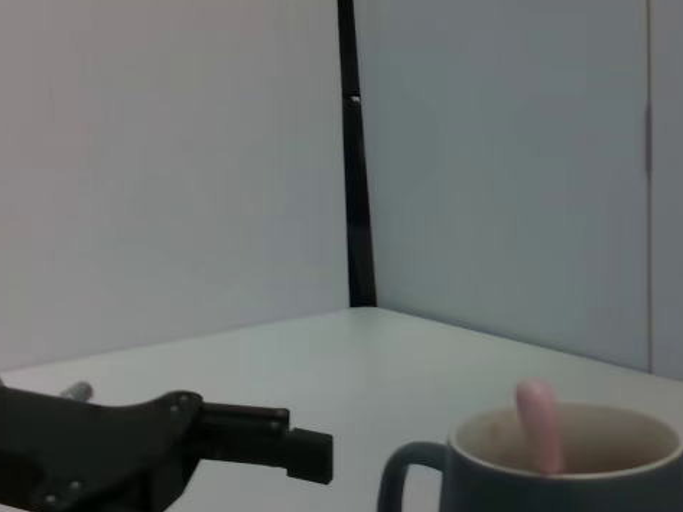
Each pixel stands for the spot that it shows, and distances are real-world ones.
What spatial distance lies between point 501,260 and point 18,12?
46.2cm

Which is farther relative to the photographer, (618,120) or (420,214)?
(420,214)

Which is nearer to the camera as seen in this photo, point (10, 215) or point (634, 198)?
point (634, 198)

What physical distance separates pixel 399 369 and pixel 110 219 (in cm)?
30.7

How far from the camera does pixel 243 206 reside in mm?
883

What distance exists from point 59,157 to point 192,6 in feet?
0.617

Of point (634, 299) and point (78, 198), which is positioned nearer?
point (634, 299)

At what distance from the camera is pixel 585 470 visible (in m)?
0.317

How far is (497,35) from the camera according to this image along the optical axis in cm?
74.3

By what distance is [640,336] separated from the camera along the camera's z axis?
65.3 cm

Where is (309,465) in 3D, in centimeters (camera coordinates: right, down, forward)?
(-1.3, 8.4, 34.9)

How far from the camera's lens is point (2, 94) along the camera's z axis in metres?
0.752

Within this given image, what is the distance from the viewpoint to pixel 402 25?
2.816ft

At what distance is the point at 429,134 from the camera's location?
84.4 cm

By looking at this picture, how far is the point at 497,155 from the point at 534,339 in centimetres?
16.5

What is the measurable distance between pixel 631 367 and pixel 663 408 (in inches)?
3.73

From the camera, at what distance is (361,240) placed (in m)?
0.969

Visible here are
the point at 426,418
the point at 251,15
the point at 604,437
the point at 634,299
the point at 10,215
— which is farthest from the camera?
the point at 251,15

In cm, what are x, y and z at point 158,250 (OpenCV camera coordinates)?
(-17.5, -0.5, 84.1)

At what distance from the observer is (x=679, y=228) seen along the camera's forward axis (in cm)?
60.9

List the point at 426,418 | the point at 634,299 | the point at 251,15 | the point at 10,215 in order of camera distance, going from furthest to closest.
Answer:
the point at 251,15
the point at 10,215
the point at 634,299
the point at 426,418

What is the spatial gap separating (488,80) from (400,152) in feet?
0.509

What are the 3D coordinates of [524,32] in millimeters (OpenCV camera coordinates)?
(149, -181, 715)
